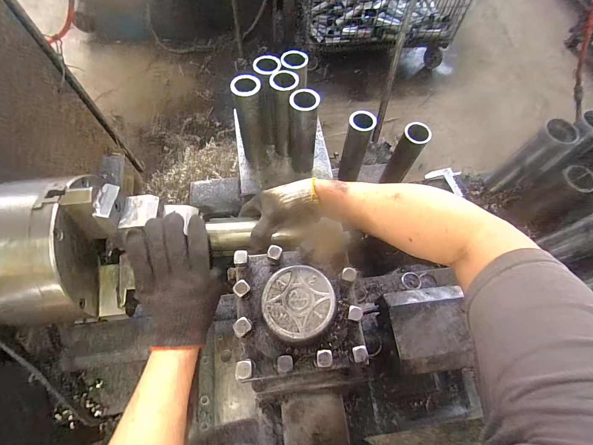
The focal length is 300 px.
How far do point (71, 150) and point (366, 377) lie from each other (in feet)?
2.533

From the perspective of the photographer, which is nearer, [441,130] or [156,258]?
[156,258]

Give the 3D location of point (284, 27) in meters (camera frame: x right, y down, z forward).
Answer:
(-0.073, -1.268, 1.980)

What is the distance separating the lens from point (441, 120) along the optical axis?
5.937 feet

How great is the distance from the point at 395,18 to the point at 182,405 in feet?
6.732

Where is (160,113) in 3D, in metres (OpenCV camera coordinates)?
(-0.818, -0.656, 1.849)

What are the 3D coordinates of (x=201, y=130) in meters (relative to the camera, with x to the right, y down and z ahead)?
(-0.552, -0.539, 1.784)

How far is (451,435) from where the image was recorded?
18.08 inches

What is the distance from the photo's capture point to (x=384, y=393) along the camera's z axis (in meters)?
0.490

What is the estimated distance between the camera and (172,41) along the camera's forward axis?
6.819ft

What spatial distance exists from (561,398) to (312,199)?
308 millimetres

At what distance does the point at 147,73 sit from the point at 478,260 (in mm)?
2262

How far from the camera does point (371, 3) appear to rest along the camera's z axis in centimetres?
173.5

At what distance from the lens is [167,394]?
361 mm

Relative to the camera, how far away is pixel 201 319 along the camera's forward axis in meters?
0.414

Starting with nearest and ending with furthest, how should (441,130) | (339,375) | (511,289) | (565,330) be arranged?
(565,330)
(511,289)
(339,375)
(441,130)

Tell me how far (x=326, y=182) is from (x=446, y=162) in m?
1.623

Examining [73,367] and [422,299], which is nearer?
[422,299]

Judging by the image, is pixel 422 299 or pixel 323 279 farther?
pixel 422 299

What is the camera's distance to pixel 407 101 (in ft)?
6.372

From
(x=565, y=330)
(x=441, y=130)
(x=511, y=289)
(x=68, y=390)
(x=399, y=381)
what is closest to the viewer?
(x=565, y=330)

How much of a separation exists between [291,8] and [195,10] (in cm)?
62.4

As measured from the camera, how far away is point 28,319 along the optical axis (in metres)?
0.380
